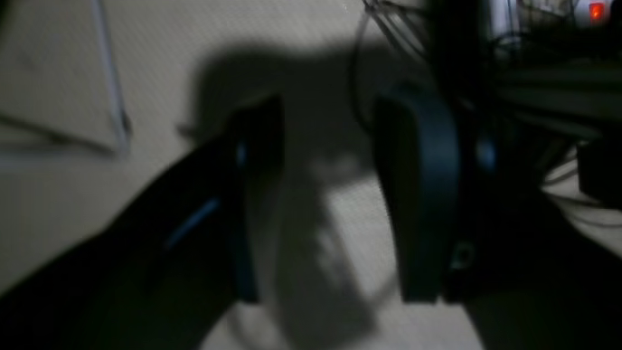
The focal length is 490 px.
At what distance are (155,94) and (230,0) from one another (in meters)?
0.134

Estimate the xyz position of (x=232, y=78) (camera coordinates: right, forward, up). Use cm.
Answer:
(-8.5, 55.2, 10.7)

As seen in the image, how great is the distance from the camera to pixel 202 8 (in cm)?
53.7

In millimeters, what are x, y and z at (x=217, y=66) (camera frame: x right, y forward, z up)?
(-102, 550, 120)

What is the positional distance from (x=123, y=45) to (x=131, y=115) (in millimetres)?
76

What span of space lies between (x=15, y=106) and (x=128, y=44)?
14.1 cm

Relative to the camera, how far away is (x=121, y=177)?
1.859 ft

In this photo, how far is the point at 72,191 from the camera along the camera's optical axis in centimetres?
57.2

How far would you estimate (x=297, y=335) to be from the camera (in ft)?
2.226

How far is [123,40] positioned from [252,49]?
0.462 feet

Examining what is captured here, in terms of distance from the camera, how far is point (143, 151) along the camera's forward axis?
22.46 inches

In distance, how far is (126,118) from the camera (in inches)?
22.11

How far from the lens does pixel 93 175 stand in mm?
566

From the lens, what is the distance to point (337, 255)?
25.20 inches

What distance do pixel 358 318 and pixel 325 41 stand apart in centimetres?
36.4

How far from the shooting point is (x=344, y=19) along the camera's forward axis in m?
0.529

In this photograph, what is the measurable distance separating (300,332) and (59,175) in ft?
1.170

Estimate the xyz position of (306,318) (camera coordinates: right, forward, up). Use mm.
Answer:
(-4, 671, -194)
